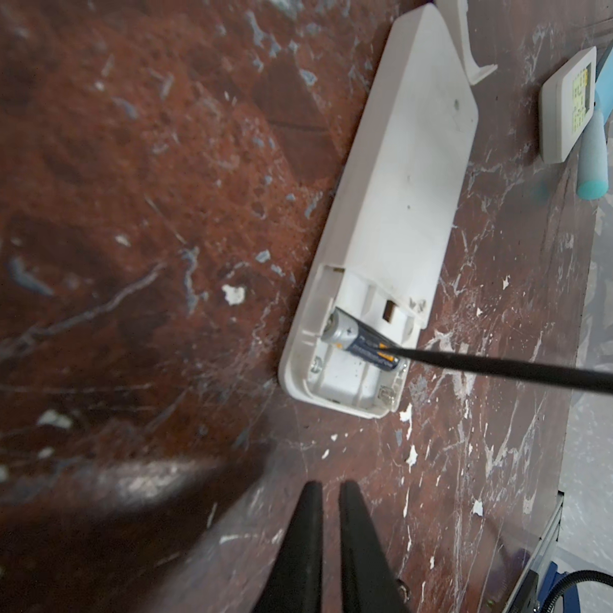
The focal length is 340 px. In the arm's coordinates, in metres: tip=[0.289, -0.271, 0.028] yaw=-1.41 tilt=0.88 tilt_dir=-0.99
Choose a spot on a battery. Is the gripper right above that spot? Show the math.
Battery: at (349, 335)
Going straight down, the gripper lands at: (282, 474)
Error right in the image ≈ 0.014 m
Error up in the image ≈ 0.041 m
Image right, in the arm's axes = (cos(yaw), sin(yaw)) = (cos(-1.41), sin(-1.41)) = (0.160, -0.987)
Image up, in the arm's axes = (-sin(yaw), cos(yaw)) = (0.987, 0.160)
Move = error right * image right + error up * image up = 0.014 * (0.160, -0.987) + 0.041 * (0.987, 0.160) = (0.043, -0.007) m
Goal = tip + move = (0.289, -0.271) + (0.043, -0.007) = (0.332, -0.278) m
Distance to move = sqrt(0.043^2 + (-0.007)^2) = 0.044 m
Lined up (within 0.02 m)? 0.044 >= 0.02, so no
